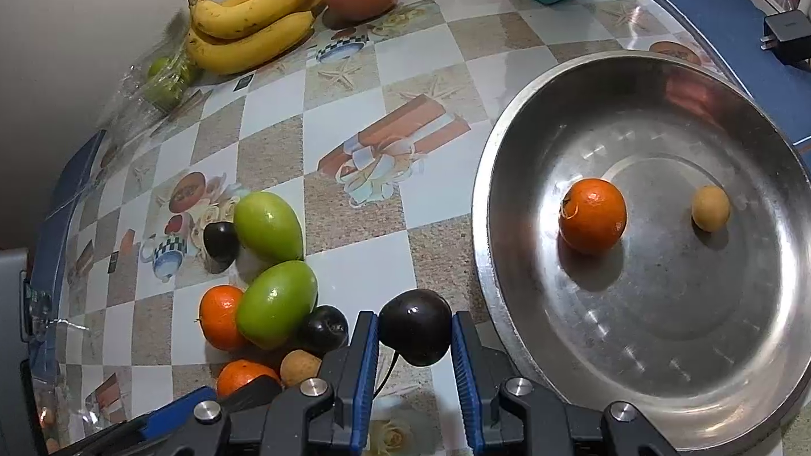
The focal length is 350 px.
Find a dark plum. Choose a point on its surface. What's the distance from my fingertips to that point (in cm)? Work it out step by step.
Where the fingertips would meet: at (413, 328), depth ≈ 12.9 cm
Dark plum: at (415, 333), depth ≈ 11.9 cm
Ahead = object depth − fingertip depth = 11.9 − 12.9 = -1.0 cm
Right of the fingertips ≈ 0.1 cm
Down from the fingertips ≈ -0.1 cm
Total distance = √(ahead² + right² + down²) = √((-1.0)² + 0.1² + (-0.1)²) = 1.0 cm
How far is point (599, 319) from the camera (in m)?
0.16
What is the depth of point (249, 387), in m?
0.15
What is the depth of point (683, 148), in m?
0.17
